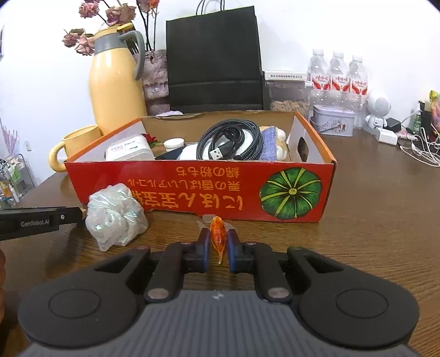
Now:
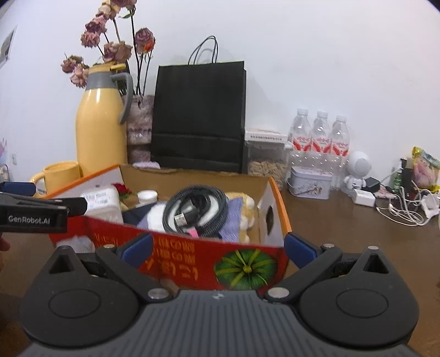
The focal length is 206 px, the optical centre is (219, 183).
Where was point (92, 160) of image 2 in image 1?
[111, 119]
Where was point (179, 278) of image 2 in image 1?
[222, 210]
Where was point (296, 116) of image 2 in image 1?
[312, 56]
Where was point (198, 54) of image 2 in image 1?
[205, 5]
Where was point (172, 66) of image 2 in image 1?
[180, 19]
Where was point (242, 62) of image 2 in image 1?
[252, 7]
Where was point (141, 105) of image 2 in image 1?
[154, 60]
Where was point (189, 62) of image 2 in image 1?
[197, 13]
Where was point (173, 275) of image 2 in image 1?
[216, 208]
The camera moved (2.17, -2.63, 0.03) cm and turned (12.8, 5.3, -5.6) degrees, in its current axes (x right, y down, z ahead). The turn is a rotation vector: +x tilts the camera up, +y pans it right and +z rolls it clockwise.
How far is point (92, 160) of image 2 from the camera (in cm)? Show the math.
In image 1: (111, 119)
Lens distortion: too large to triangulate
Depth ≈ 41.1 cm
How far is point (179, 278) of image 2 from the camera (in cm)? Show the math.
In image 1: (222, 210)
Lens distortion: too large to triangulate
Depth ≈ 19.5 cm
